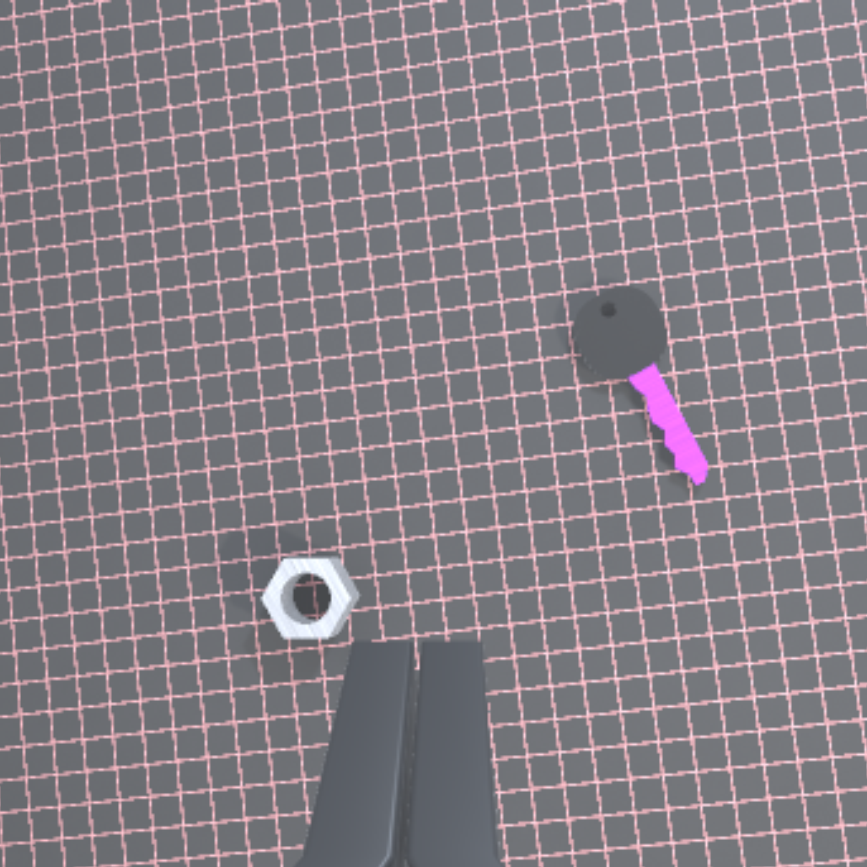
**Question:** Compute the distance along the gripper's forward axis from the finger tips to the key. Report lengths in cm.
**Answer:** 12.6 cm

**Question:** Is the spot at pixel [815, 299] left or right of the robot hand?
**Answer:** Right

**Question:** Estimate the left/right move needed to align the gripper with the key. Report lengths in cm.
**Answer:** 4.4 cm to the right

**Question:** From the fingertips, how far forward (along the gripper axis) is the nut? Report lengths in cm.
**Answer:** 8.9 cm

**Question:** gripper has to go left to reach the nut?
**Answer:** Yes

